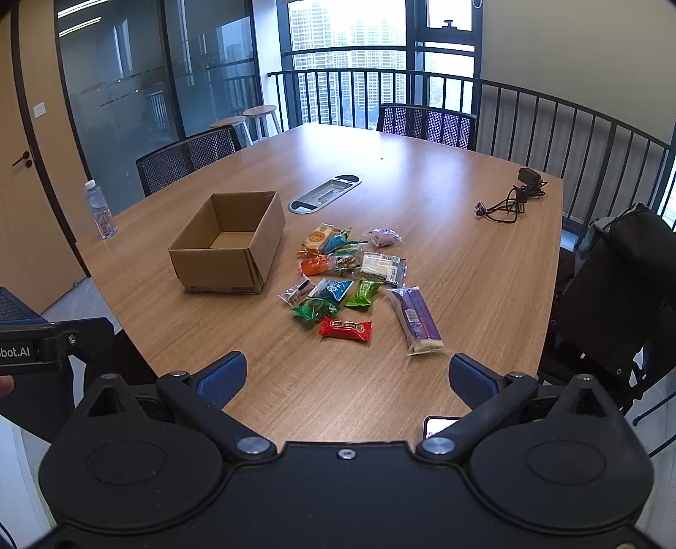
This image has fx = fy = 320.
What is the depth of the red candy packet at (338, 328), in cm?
46.4
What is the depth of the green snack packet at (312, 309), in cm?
46.7
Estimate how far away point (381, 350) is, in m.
0.433
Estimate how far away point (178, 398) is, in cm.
7.2
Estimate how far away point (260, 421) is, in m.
0.353
